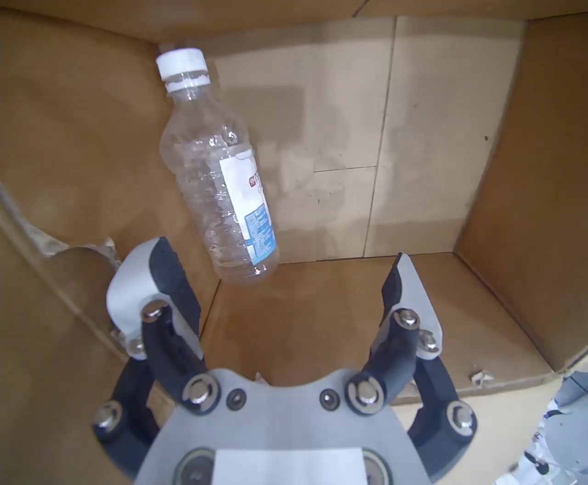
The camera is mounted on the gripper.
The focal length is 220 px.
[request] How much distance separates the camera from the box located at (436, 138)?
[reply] Approx. 0.21 meters.
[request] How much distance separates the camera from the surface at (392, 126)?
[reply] Approx. 0.21 meters.
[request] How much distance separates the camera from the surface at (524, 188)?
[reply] Approx. 0.18 meters.
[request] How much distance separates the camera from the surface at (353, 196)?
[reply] Approx. 0.24 meters.
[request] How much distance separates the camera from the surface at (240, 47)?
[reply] Approx. 0.17 meters.
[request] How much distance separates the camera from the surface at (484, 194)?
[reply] Approx. 0.22 meters.
